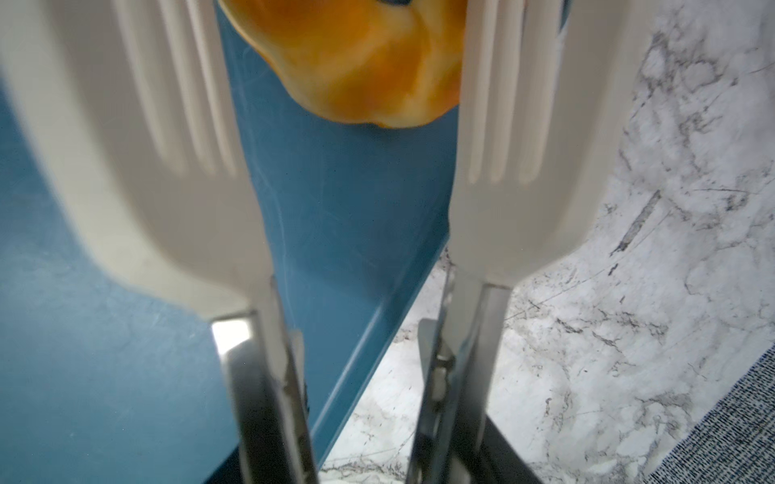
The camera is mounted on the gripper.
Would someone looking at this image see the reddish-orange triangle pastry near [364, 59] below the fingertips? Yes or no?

No.

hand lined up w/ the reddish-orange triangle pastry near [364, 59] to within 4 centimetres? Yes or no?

No

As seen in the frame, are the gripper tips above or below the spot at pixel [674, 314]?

Below.

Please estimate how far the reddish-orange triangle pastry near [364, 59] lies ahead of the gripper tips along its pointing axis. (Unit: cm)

About 2.4 centimetres.

